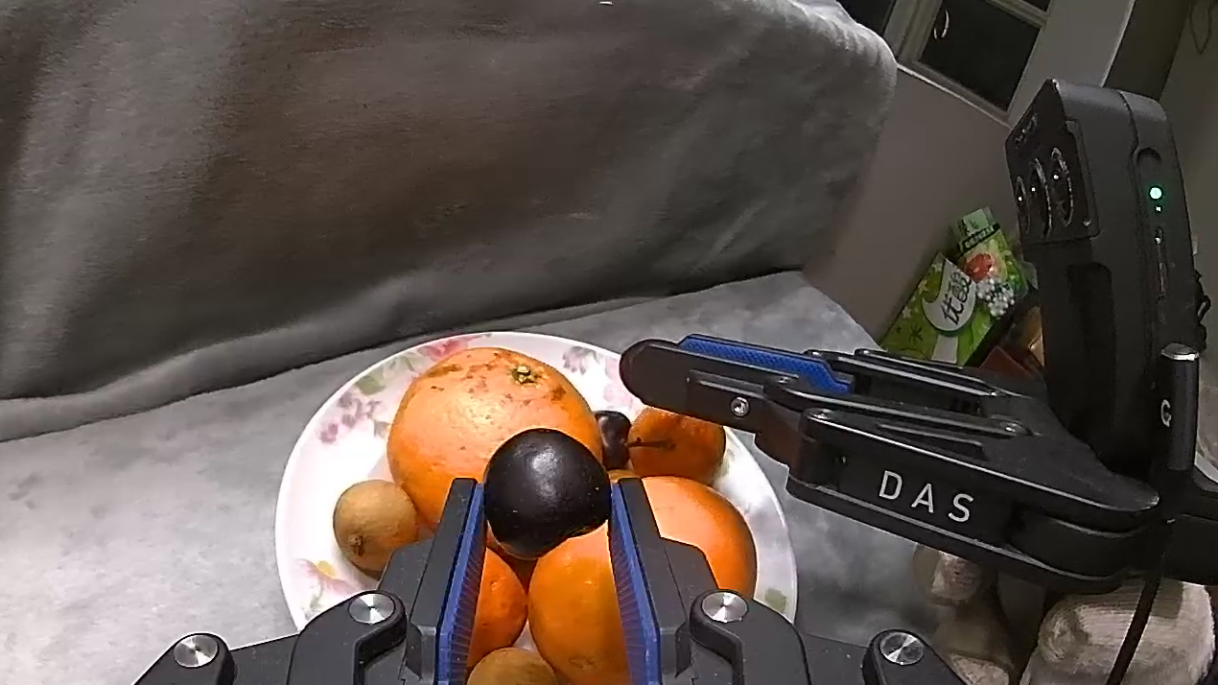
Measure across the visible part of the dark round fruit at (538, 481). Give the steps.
True size ≈ 2.4 cm
Edges: (515, 435), (567, 537)
Apparent size = √((567 − 515)² + (537 − 435)²) = 114 px
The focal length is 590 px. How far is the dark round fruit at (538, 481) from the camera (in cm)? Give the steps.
Depth = focal length × true size / apparent size = 590 × 2.4 / 114 = 12.4 cm
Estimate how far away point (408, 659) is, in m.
0.072
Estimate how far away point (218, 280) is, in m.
0.208
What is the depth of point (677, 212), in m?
0.325
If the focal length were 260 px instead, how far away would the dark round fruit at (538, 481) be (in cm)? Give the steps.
Depth = focal length × true size / apparent size = 260 × 2.4 / 114 = 5.5 cm
